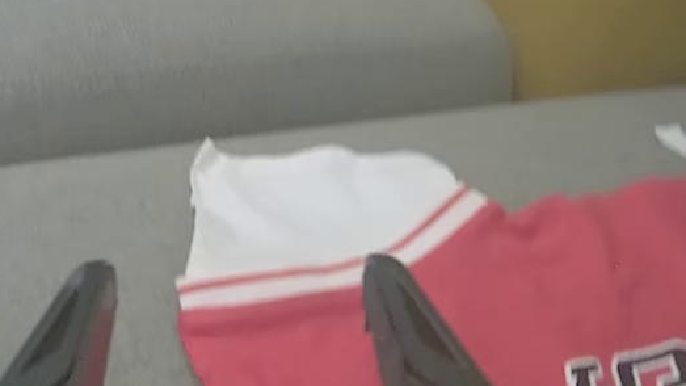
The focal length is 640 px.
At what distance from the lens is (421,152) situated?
0.387 m

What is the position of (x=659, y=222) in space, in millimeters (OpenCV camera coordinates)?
(157, 15, 349)

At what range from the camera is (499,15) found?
28.24 inches

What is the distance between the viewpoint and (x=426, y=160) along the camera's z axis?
35.0 cm

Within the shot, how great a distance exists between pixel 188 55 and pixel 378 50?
0.166m

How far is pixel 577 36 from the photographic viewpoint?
658mm

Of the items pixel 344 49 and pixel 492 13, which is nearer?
pixel 344 49

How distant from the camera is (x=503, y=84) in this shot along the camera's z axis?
0.664 metres

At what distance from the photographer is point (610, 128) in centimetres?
45.9

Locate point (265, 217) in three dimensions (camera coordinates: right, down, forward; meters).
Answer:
(-0.037, 0.012, 0.305)

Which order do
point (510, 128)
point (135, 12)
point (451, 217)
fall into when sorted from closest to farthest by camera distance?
point (451, 217) < point (510, 128) < point (135, 12)

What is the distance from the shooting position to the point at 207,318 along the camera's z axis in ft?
0.784

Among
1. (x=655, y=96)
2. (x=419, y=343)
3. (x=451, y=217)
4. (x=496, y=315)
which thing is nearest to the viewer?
(x=419, y=343)

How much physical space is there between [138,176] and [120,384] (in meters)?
0.133

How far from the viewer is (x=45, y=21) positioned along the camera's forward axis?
44.3 centimetres

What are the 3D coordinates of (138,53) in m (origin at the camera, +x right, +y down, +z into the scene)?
(-0.149, -0.103, 0.459)

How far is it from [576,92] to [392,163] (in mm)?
390

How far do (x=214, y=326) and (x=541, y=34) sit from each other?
0.549 metres

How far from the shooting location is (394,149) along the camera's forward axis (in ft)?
1.273

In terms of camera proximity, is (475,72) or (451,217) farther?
(475,72)

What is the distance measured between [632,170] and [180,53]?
0.311 meters

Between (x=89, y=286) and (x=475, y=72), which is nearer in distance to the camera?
(x=89, y=286)

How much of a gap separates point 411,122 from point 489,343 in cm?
19.2
